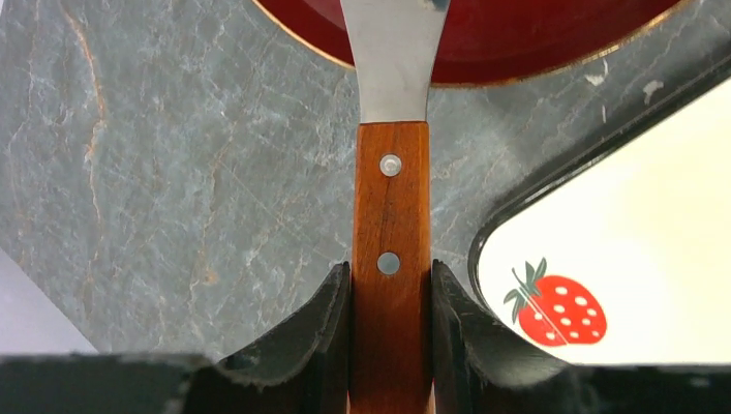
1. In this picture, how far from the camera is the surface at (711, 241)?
About 8.1 inches from the camera.
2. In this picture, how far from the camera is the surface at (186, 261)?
About 15.8 inches from the camera.
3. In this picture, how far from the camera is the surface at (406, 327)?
About 4.9 inches from the camera.
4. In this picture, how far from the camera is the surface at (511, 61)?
About 8.3 inches from the camera.
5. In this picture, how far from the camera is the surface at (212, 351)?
About 17.3 inches from the camera.
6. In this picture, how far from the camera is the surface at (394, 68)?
About 5.6 inches from the camera.
